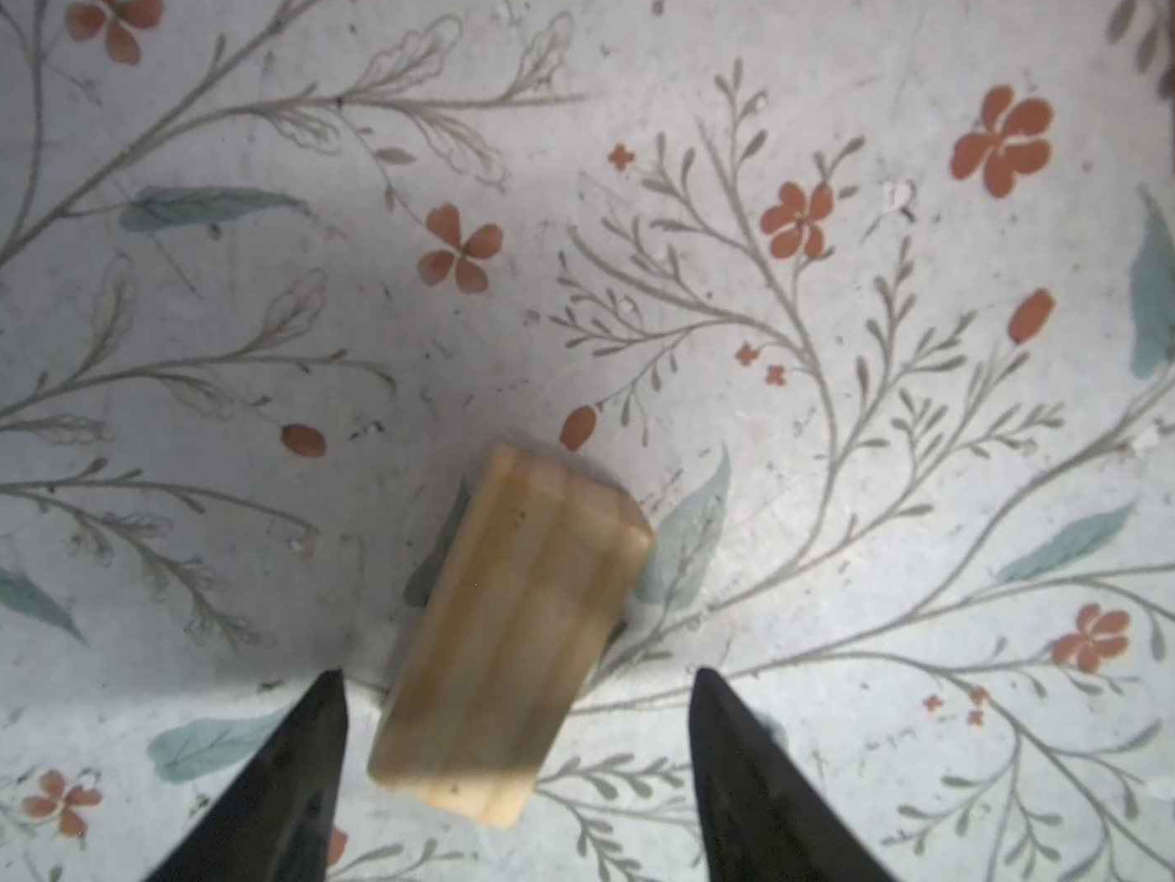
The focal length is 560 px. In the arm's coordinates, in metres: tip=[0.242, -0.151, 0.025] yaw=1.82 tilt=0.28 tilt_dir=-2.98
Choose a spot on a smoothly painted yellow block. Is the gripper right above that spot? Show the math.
Smoothly painted yellow block: pixel (551, 547)
Spot straight below the gripper: (512, 696)
Offset right in the image ≈ 0.005 m
Offset up in the image ≈ 0.025 m
Image right, in the arm's axes = (cos(yaw), sin(yaw)) = (cos(1.82), sin(1.82)) = (-0.247, 0.969)
Image up, in the arm's axes = (-sin(yaw), cos(yaw)) = (-0.969, -0.247)
Move = offset right × image right + offset up × image up = 0.005 × (-0.247, 0.969) + 0.025 × (-0.969, -0.247) = (-0.025, -0.001) m
Target = tip + move = (0.242, -0.151) + (-0.025, -0.001) = (0.217, -0.152) m
Length of the move = √((-0.025)² + (-0.001)²) = 0.025 m
Lined up (within 0.02 m)? 0.025 ≥ 0.02, so no
